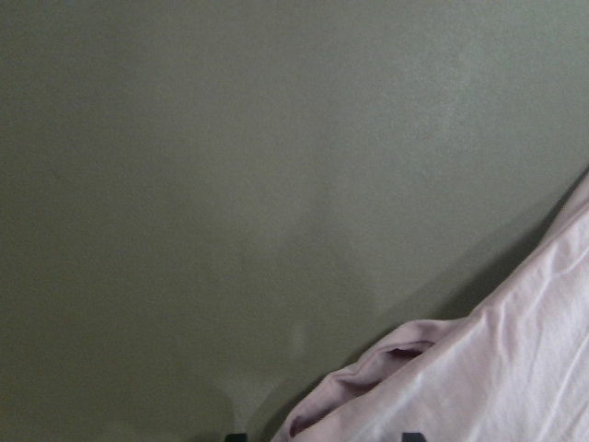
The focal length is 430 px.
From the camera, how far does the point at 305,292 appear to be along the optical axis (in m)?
0.17

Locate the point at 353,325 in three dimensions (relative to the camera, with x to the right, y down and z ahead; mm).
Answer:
(23, 41, 170)

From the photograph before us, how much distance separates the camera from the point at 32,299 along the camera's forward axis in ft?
0.47

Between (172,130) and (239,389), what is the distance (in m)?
0.10

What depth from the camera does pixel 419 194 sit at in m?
0.18

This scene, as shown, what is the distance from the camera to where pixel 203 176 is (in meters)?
0.16

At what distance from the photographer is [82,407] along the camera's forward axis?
14.7cm

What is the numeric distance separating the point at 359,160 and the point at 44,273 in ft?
0.40

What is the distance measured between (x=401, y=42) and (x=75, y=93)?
127mm

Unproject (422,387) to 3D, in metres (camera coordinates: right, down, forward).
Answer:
(0.050, 0.064, 0.166)

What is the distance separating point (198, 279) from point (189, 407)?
0.152 ft

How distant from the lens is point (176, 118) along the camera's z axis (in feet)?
0.51

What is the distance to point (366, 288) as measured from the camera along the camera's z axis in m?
0.17

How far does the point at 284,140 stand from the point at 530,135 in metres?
0.11

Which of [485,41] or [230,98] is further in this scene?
[485,41]

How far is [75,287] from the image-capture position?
14.7 cm

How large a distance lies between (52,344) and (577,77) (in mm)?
247

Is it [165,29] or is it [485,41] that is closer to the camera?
[165,29]

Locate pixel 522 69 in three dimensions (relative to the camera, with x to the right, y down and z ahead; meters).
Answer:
(0.102, -0.069, 0.192)

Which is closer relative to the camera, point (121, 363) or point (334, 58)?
point (121, 363)

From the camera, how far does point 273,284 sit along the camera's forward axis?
163 millimetres
